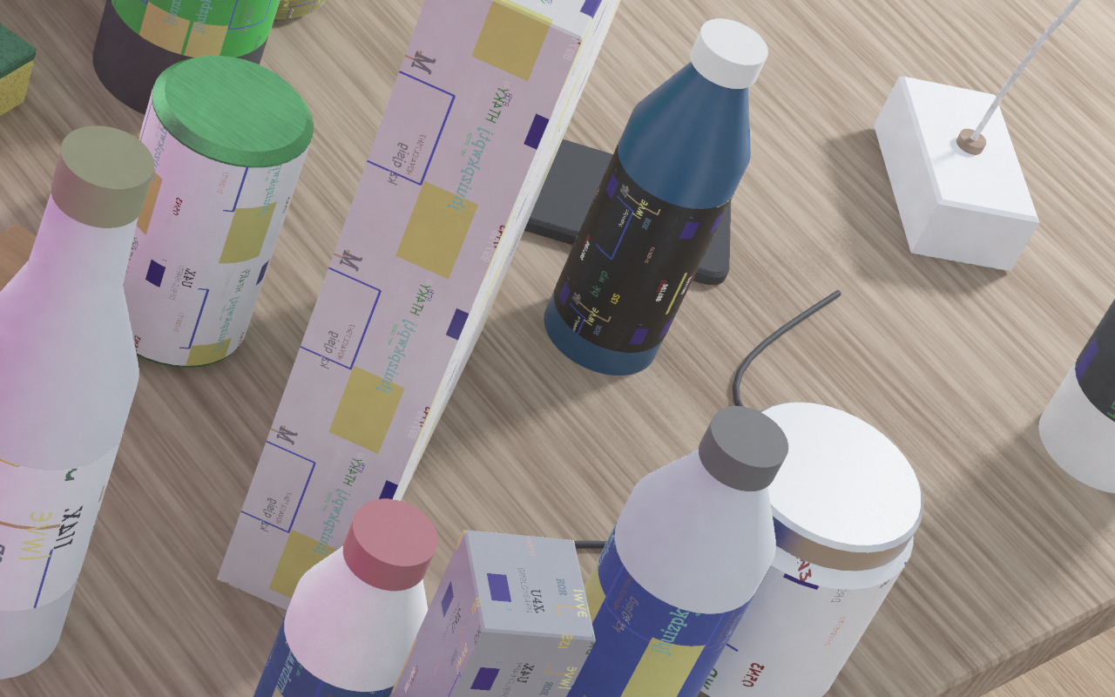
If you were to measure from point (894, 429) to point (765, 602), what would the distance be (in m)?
0.228

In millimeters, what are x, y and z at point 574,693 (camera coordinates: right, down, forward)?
(7, 133, 1034)

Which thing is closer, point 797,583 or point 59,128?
point 797,583

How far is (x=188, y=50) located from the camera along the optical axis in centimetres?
121.4

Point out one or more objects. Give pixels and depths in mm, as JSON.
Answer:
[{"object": "can", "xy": [211, 205], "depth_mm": 1064}]

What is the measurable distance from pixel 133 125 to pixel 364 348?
0.316m

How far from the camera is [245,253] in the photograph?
3.571ft

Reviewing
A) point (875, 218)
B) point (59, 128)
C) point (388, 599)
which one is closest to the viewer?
point (388, 599)

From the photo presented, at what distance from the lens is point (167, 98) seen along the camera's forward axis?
105.9 centimetres

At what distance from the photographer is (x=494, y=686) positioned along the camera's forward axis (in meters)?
0.856

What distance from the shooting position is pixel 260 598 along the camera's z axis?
41.43 inches

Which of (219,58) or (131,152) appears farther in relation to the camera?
(219,58)

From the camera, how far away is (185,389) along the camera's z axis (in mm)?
1122

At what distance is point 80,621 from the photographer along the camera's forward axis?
3.336ft

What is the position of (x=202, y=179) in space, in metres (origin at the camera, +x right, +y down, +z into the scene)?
(-0.140, -0.067, 1.055)

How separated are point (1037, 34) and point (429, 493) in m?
0.587

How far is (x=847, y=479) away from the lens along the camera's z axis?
105.3cm

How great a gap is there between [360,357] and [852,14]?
2.010ft
